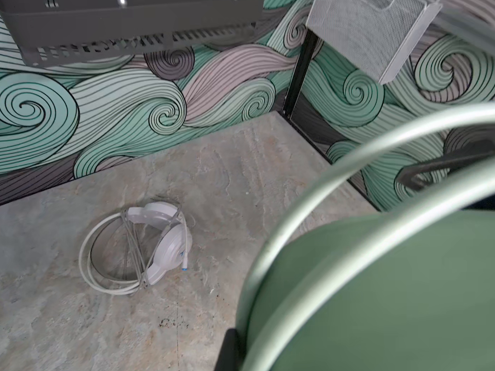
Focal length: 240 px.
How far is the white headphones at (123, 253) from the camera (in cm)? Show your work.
Physical size: about 25.0 cm
Edge pixels: (80, 271), (187, 227)
Apparent size = sqrt((187 - 80)^2 + (271 - 227)^2) = 116 px
Distance from the camera = focal length * physical size / apparent size = 240 * 25.0 / 116 = 51.7 cm
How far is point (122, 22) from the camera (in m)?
0.342
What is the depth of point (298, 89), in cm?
89.3
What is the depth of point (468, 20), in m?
0.467
